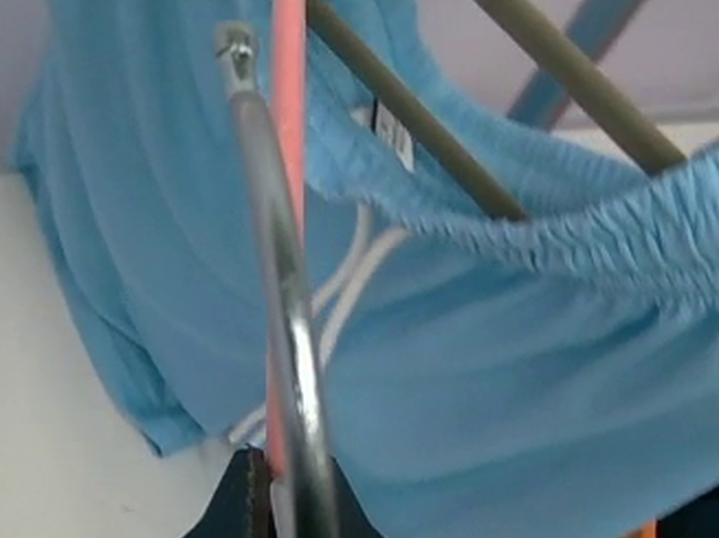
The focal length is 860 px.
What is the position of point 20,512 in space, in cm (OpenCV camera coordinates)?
(-21.6, 15.5, 51.9)

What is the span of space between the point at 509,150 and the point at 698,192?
0.360 ft

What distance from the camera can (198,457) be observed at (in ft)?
1.887

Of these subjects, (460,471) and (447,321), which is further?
(460,471)

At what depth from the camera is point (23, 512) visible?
1.703 ft

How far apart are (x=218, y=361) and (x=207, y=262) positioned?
0.237ft

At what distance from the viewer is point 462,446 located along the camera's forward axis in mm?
359

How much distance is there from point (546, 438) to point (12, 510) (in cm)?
36.5

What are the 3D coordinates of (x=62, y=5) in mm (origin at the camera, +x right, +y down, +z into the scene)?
(-130, -115, 380)

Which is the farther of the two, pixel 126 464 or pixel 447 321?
pixel 126 464

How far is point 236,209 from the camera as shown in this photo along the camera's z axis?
1.282ft

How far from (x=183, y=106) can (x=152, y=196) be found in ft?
0.216

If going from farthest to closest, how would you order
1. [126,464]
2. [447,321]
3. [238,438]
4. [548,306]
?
[126,464] > [238,438] > [447,321] > [548,306]

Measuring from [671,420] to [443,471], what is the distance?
0.126 metres

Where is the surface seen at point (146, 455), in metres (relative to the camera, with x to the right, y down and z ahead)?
(-0.145, 0.127, 0.564)

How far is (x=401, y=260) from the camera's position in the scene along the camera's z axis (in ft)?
1.038

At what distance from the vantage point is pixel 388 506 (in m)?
0.443

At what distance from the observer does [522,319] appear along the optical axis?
0.985ft

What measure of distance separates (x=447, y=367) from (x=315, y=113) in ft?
0.360

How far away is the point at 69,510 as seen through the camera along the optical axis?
52.9 cm

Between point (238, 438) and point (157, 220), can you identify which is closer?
point (157, 220)

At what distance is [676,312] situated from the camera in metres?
0.256

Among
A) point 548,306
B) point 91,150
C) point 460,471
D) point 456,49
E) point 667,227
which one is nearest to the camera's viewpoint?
point 667,227
